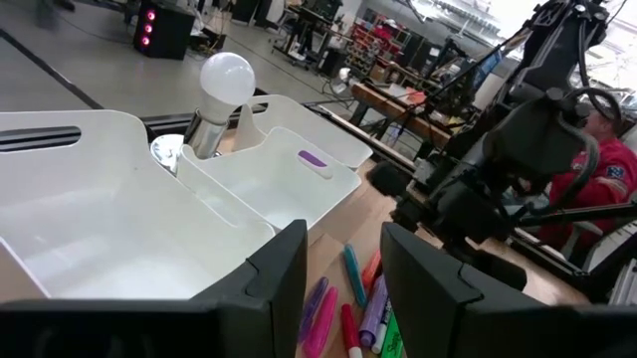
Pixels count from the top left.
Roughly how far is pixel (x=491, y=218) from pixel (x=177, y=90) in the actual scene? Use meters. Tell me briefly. Between pixel (x=491, y=218) and pixel (x=177, y=90), the distance is 2.839 m.
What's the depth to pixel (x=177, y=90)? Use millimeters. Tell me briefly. Pixel (x=177, y=90) is at a depth of 2660 mm.
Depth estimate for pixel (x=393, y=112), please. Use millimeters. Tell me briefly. Pixel (x=393, y=112) appears at a camera distance of 1517 mm.
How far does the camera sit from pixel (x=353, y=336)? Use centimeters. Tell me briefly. Measured from the camera, pixel (x=353, y=336) is 29.1 cm away.
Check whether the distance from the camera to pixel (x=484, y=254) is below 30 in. yes
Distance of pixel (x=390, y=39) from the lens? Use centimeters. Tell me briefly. Pixel (x=390, y=39) lies at roughly 364.1 cm from the camera.
